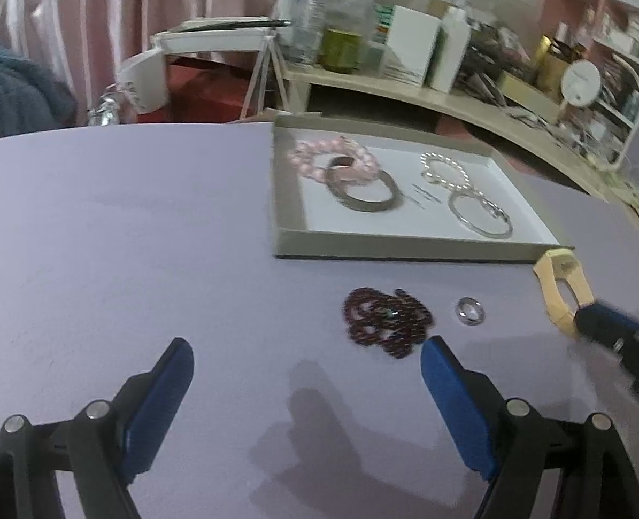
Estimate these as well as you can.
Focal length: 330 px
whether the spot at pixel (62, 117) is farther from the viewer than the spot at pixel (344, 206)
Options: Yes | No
Yes
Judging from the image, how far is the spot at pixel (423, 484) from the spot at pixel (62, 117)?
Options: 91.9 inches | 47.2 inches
47.2 inches
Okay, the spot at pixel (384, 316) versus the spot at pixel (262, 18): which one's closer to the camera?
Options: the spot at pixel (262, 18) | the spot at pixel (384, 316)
the spot at pixel (384, 316)
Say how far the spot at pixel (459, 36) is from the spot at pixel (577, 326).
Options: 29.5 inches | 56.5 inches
29.5 inches
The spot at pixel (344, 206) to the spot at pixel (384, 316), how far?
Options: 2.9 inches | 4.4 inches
4.4 inches
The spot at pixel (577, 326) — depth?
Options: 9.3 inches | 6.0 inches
6.0 inches
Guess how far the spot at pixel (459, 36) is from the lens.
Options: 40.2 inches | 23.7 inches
23.7 inches
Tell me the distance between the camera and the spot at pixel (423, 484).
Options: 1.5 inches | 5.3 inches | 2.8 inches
5.3 inches
